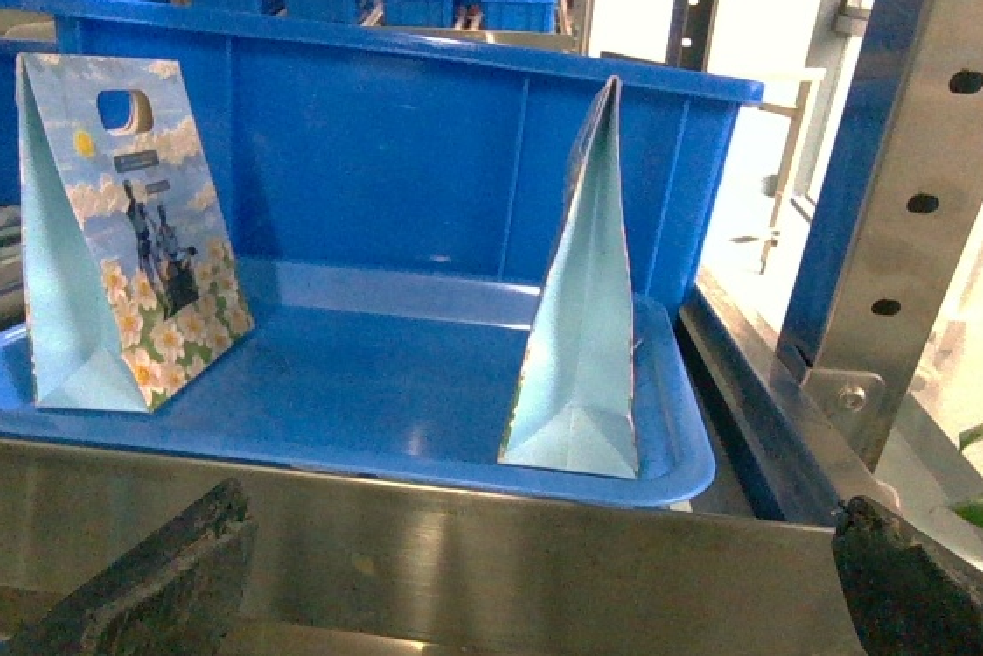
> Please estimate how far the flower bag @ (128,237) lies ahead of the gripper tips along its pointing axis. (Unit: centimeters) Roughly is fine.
about 22 centimetres
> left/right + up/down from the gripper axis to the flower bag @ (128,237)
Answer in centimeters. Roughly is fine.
left 18 centimetres and down 5 centimetres
